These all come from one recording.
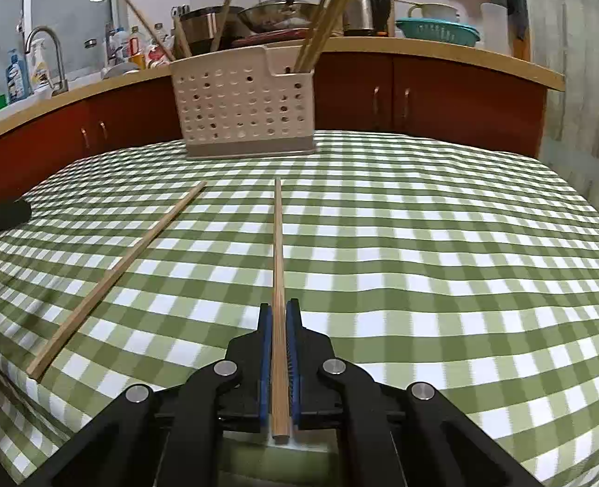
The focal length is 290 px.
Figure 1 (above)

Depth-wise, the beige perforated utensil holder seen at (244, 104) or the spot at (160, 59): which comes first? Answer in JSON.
{"value": "beige perforated utensil holder seen at (244, 104)"}
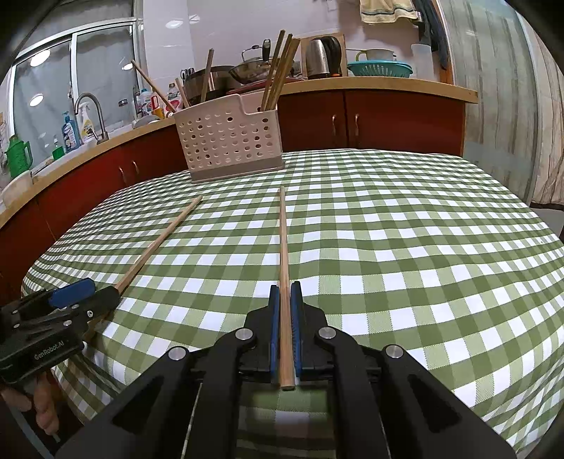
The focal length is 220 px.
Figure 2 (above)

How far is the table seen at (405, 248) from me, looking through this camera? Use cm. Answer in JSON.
{"value_cm": 15.3}
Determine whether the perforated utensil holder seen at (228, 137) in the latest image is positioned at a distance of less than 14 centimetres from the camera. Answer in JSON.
{"value": false}
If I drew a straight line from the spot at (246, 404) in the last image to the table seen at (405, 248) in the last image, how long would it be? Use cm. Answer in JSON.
{"value_cm": 15.4}
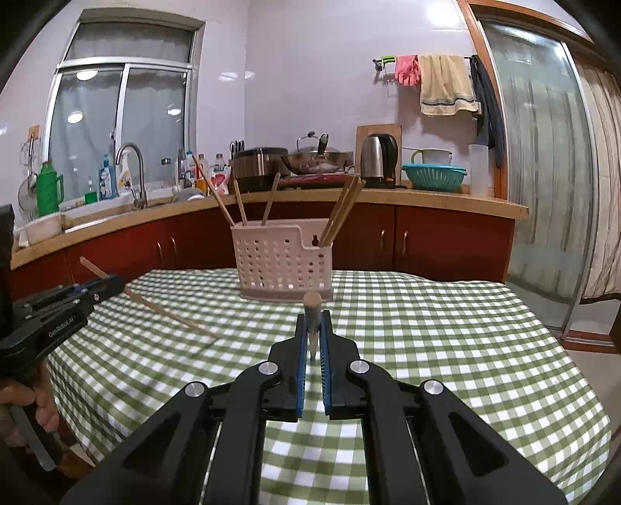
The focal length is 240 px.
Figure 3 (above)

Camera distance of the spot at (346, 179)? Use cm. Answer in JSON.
{"value_cm": 102.2}
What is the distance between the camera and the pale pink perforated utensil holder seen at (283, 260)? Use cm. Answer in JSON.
{"value_cm": 42.0}
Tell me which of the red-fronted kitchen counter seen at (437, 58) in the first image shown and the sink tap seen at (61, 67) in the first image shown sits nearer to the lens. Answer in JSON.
{"value": "red-fronted kitchen counter"}
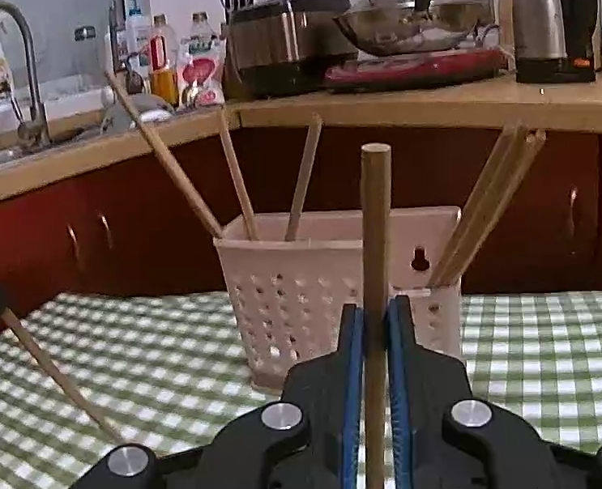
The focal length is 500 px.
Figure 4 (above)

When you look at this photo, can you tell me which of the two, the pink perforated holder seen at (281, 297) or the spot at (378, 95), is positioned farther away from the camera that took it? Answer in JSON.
{"value": "spot at (378, 95)"}
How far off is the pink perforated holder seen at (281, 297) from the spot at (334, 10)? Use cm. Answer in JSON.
{"value_cm": 91.4}
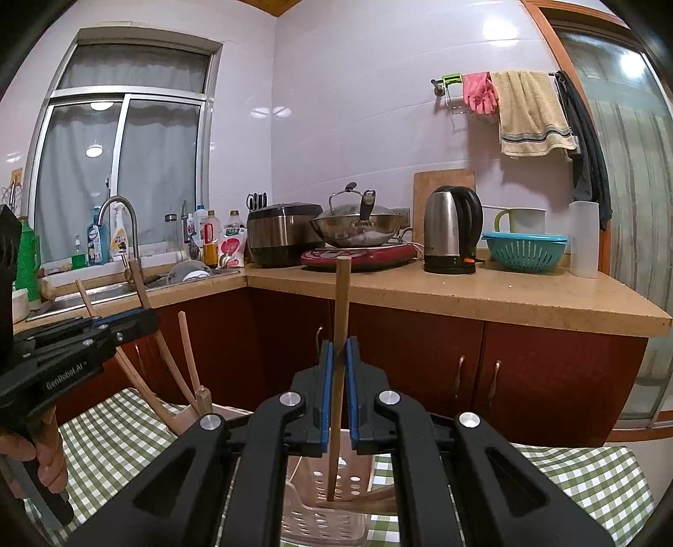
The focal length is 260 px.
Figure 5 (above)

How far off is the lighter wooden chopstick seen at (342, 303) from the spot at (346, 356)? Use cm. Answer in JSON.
{"value_cm": 2.3}
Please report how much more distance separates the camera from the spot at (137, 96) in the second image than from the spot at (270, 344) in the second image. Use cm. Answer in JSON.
{"value_cm": 83.6}
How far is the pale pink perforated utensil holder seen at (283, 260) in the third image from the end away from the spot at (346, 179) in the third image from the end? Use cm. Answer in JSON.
{"value_cm": 73.5}
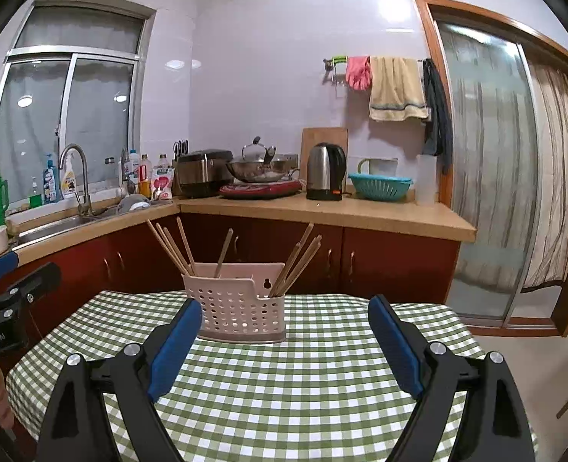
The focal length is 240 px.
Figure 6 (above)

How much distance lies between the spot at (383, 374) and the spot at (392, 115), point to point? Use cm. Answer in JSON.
{"value_cm": 106.5}
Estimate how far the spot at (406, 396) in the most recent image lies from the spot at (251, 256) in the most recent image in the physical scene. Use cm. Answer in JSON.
{"value_cm": 70.2}
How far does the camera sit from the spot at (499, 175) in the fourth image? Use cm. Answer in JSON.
{"value_cm": 26.0}
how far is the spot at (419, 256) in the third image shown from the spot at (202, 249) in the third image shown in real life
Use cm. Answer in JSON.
{"value_cm": 82.8}
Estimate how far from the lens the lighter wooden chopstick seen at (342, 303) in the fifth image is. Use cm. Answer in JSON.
{"value_cm": 11.3}
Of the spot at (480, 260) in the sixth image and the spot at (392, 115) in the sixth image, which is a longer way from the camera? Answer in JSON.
{"value": "spot at (480, 260) in the sixth image"}
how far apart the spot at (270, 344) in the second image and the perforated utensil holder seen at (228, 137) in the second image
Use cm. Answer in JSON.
{"value_cm": 33.9}
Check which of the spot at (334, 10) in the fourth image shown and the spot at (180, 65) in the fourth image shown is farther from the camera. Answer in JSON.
{"value": "spot at (180, 65) in the fourth image shown"}
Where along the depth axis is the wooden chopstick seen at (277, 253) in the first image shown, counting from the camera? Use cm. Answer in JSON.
{"value_cm": 16.9}
